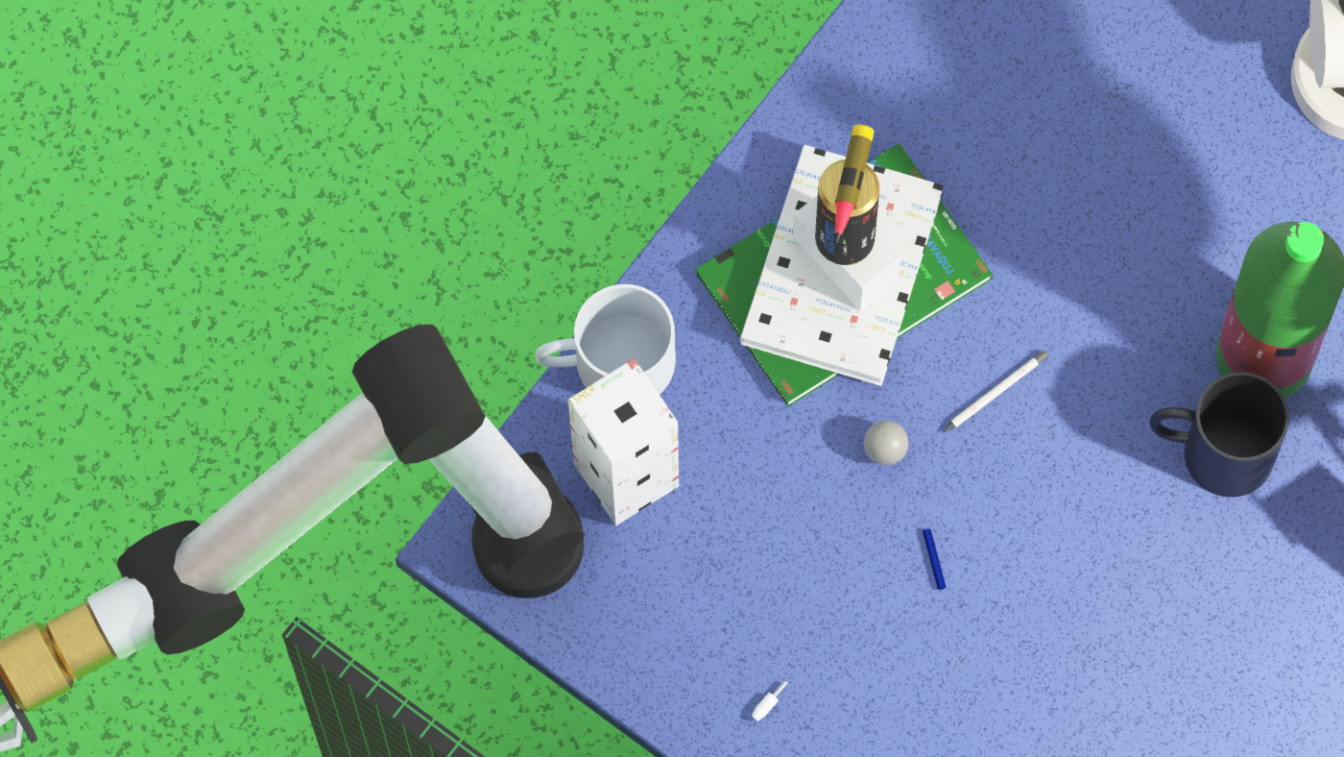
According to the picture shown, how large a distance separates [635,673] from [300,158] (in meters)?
1.242

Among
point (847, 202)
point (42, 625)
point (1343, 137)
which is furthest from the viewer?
point (1343, 137)

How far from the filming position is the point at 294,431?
5173 millimetres

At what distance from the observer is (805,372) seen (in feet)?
14.010

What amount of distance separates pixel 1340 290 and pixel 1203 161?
0.324 meters

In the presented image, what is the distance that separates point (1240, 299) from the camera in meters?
4.102

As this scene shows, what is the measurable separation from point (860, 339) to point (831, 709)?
13.15 inches

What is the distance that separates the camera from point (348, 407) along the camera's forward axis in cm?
372.0

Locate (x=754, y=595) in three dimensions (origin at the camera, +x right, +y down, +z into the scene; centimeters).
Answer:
(7.3, 19.2, 422.2)

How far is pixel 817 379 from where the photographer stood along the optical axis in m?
4.268

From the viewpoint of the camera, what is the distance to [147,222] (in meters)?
5.249

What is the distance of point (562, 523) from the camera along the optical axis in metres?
4.108

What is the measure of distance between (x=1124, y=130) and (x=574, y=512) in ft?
2.048

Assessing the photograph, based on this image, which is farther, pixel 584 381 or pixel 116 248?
pixel 116 248

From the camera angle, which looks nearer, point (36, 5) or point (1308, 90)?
point (1308, 90)

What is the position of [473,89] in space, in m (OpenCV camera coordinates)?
(-0.220, -0.321, 5.295)

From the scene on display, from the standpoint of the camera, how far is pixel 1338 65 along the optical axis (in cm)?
422.3
